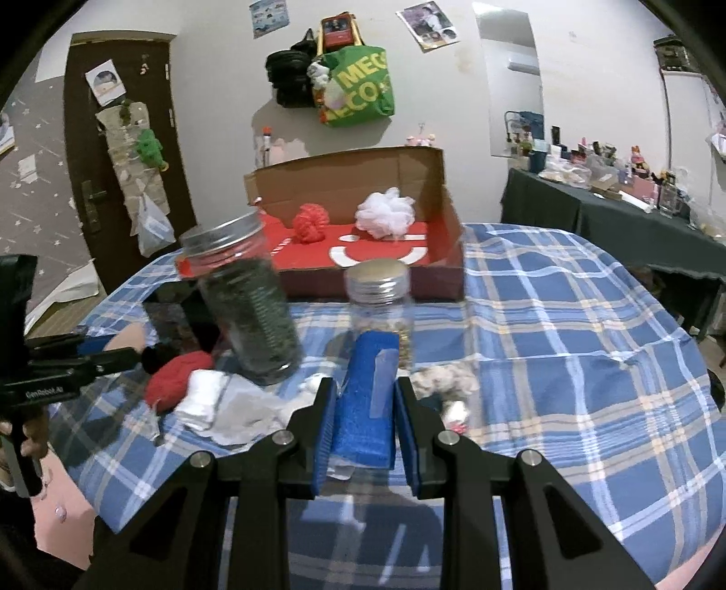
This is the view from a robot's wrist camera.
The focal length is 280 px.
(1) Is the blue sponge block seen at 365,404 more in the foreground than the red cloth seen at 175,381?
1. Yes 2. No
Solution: 1
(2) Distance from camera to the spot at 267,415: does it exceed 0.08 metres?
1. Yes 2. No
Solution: 1
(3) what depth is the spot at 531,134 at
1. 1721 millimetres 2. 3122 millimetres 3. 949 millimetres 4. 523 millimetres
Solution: 3
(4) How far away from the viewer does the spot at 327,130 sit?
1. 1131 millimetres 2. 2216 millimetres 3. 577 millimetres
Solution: 1
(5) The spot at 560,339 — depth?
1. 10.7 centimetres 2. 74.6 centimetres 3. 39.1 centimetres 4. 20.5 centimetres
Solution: 4
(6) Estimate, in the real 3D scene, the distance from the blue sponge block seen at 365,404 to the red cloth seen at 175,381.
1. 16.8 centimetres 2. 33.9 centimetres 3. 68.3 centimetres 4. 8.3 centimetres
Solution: 1
